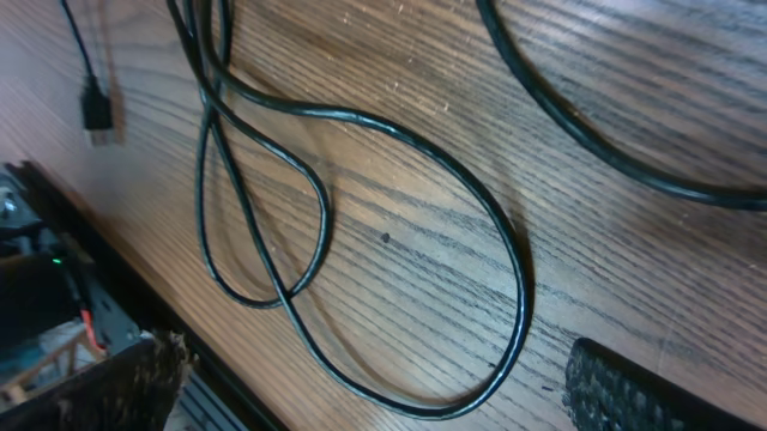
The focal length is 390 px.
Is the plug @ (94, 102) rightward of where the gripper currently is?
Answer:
no
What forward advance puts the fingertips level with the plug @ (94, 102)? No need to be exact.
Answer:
About 0.20 m along the axis.
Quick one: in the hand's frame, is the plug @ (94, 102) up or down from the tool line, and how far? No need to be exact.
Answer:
It's 0.03 m up.
